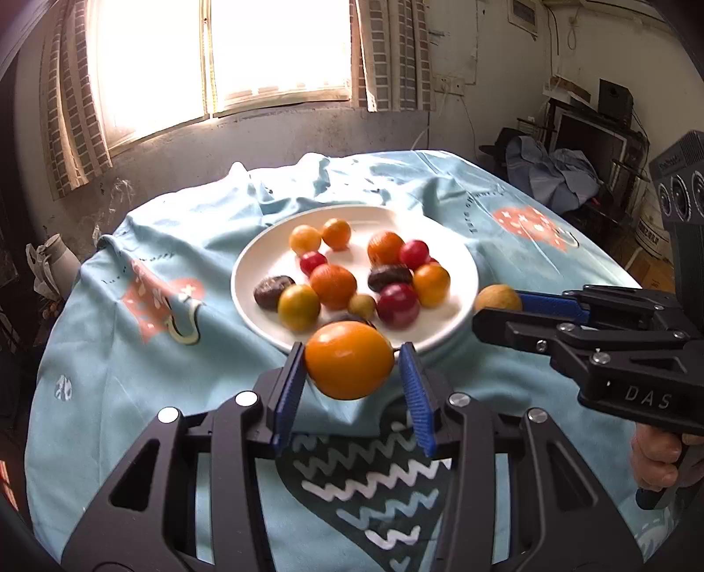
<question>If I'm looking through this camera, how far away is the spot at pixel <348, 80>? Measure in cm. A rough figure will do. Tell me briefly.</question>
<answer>81 cm or so.</answer>
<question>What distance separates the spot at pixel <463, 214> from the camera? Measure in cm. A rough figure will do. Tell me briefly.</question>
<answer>40 cm or so.</answer>
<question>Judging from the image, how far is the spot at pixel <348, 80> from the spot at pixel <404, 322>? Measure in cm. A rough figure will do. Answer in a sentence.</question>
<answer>They're about 97 cm apart.</answer>
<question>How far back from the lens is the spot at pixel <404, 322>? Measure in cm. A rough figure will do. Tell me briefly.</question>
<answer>Estimated at 22 cm.</answer>
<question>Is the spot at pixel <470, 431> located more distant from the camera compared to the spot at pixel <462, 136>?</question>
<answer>No.</answer>
